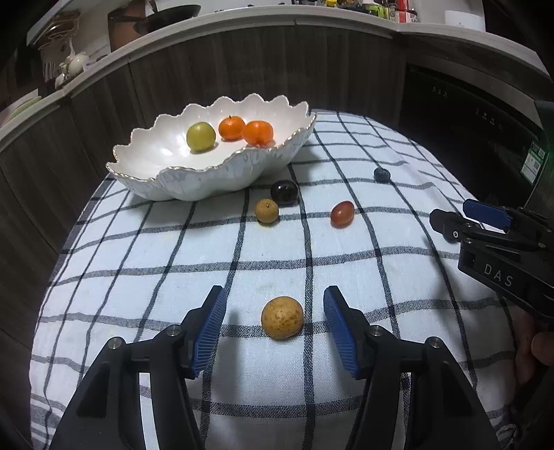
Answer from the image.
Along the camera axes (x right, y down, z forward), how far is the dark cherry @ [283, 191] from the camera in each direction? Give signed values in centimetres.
0.9, -4.3, 20.5
